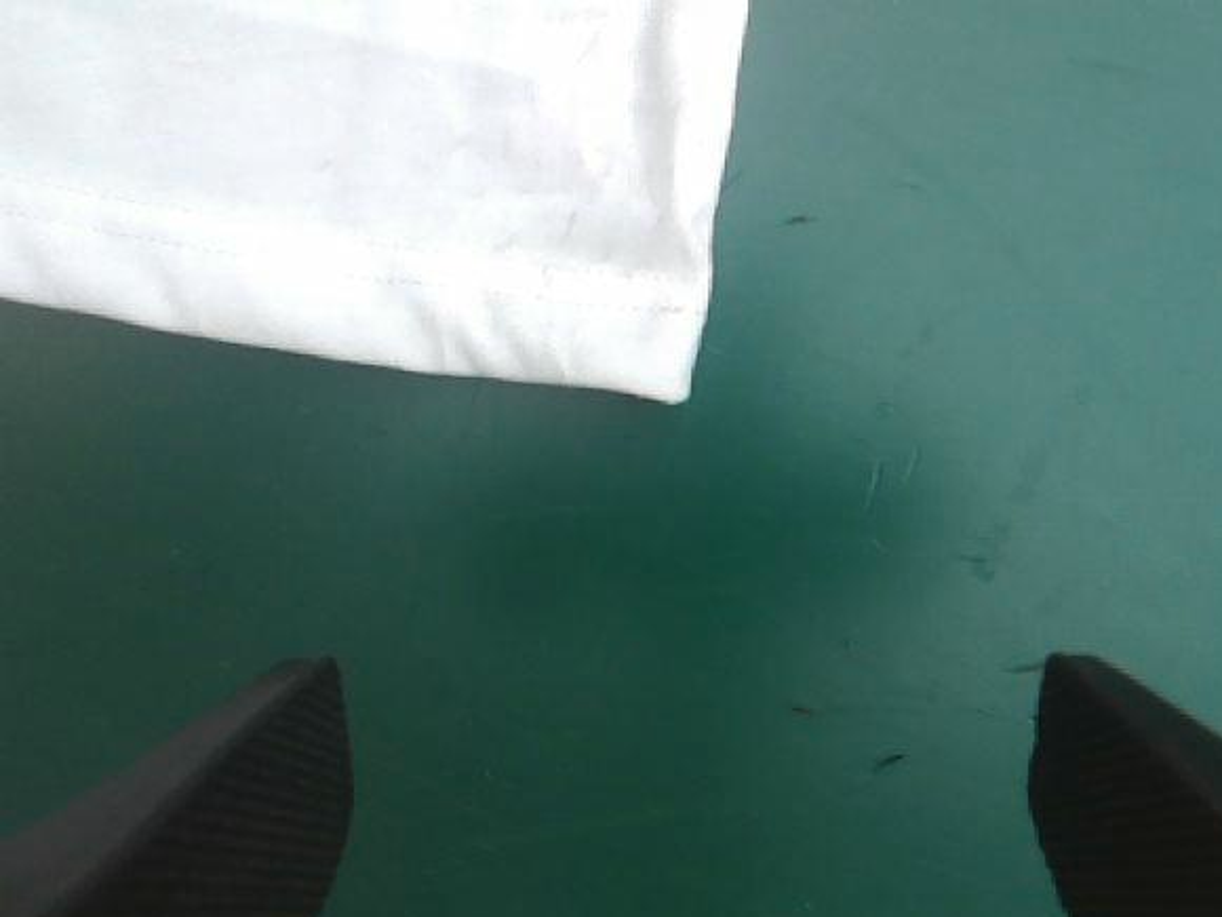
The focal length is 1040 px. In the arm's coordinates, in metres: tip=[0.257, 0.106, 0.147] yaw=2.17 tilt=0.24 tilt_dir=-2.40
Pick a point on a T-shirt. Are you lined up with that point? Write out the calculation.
T-shirt: at (359, 190)
Where the gripper would land: (691, 585)
Offset right in the picture ≈ -0.058 m
Offset up in the picture ≈ 0.069 m
Picture right, in the arm's axes = (cos(yaw), sin(yaw)) = (cos(2.17), sin(2.17)) = (-0.564, 0.826)
Picture up, in the arm's axes = (-sin(yaw), cos(yaw)) = (-0.826, -0.564)
Move = offset right × picture right + offset up × picture up = -0.058 × (-0.564, 0.826) + 0.069 × (-0.826, -0.564) = (-0.024, -0.087) m
New position = tip + move = (0.257, 0.106) + (-0.024, -0.087) = (0.233, 0.019) m
Distance to move = √((-0.024)² + (-0.087)²) = 0.090 m
Lined up (within 0.02 m)? 0.090 ≥ 0.02, so no
